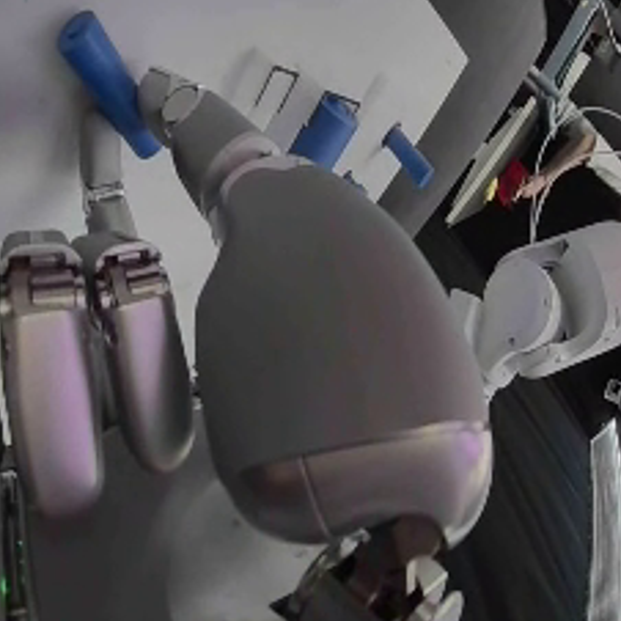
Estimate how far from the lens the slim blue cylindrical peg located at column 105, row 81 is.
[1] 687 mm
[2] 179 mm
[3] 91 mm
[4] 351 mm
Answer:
[3] 91 mm
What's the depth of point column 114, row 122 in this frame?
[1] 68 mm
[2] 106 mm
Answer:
[2] 106 mm
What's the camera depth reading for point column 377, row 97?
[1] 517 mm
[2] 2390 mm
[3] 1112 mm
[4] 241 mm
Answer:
[4] 241 mm
